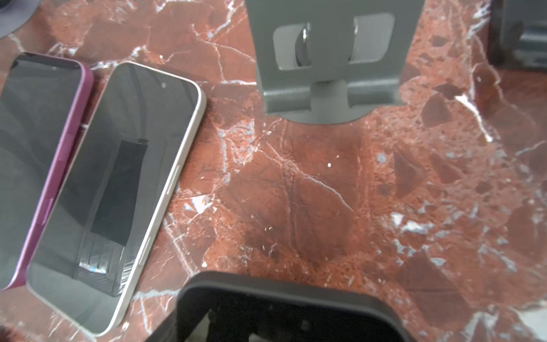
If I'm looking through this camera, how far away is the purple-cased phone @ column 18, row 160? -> 15.7cm
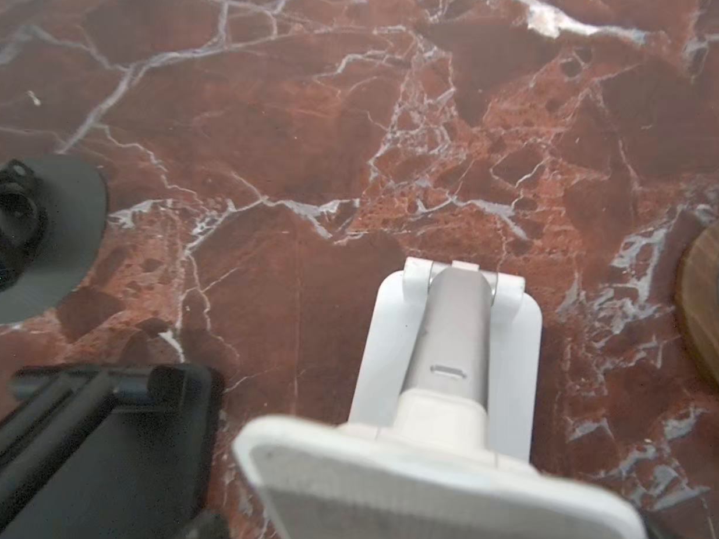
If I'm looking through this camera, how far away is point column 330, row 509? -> 7.0cm
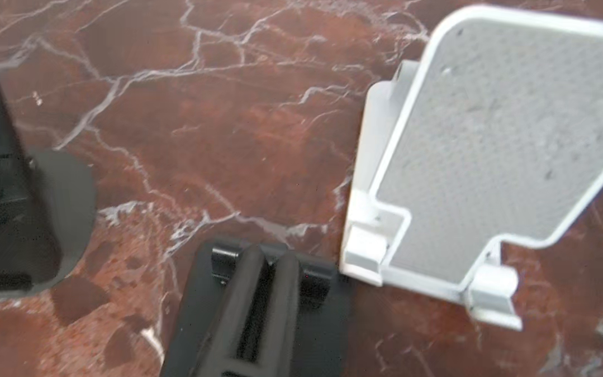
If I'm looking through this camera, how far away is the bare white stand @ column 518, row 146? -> 15.0cm
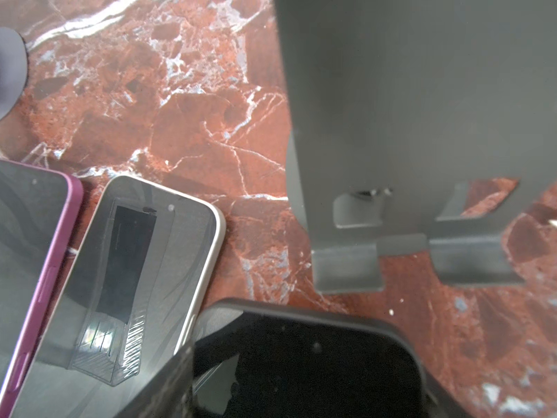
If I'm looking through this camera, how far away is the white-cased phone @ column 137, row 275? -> 11.6cm
